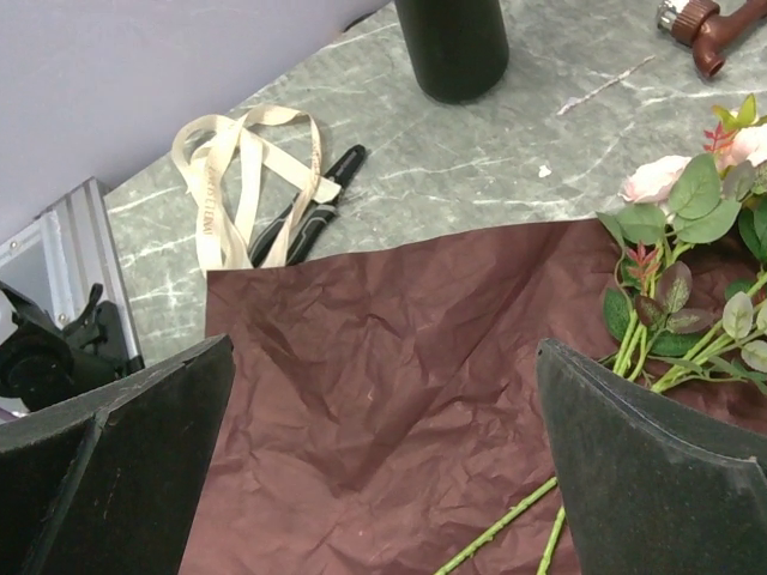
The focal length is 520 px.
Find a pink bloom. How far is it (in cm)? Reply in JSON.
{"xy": [647, 186], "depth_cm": 38.5}
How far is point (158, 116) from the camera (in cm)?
65.6
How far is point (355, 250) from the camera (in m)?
0.505
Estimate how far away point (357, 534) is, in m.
0.399
